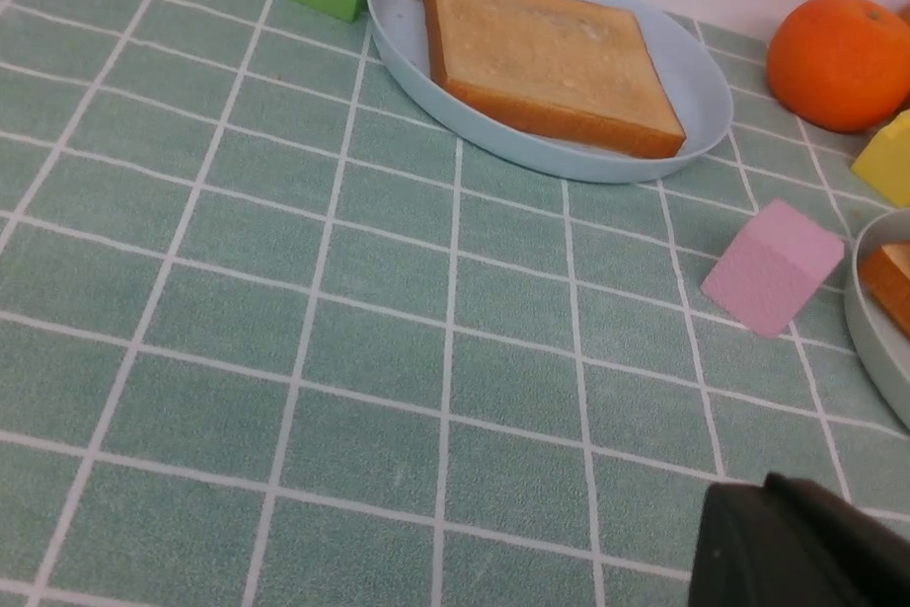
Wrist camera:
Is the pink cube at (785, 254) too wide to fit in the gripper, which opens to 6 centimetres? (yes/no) no
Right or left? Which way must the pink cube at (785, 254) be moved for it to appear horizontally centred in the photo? left
